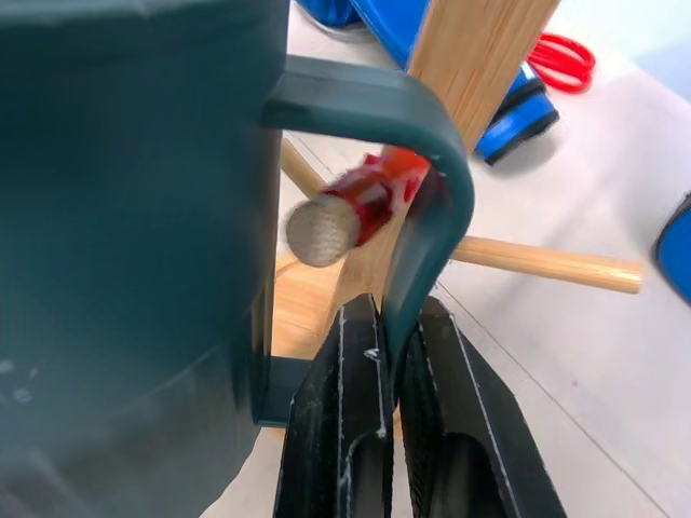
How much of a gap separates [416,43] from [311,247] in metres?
0.052

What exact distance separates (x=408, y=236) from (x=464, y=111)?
0.048 meters

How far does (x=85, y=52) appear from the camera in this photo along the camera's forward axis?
40 mm

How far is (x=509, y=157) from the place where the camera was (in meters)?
0.339

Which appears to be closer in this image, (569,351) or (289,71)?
(289,71)

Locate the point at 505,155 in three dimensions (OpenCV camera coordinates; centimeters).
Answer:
(12.9, -8.0, 33.1)

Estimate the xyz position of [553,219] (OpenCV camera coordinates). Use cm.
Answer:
(15.9, -2.9, 31.6)

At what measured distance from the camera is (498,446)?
2.32 inches

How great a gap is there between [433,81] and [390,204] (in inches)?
1.39

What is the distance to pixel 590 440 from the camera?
0.807 ft

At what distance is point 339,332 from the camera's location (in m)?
0.077

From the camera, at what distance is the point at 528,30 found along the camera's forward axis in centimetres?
9.2

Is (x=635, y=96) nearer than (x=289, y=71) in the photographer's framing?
No

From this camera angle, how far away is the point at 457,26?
88 millimetres

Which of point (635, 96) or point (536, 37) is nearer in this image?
point (536, 37)

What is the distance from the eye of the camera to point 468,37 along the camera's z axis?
0.090 m

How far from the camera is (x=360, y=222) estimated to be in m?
0.075

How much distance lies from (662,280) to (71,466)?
14.45 inches

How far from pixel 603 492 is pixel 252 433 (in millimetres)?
230

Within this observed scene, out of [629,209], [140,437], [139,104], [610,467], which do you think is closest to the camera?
[139,104]

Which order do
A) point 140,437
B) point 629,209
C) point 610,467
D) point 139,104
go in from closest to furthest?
point 139,104
point 140,437
point 610,467
point 629,209

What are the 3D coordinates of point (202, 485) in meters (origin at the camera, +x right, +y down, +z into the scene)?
(-0.029, 0.048, 0.090)

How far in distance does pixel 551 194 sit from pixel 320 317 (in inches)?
8.23
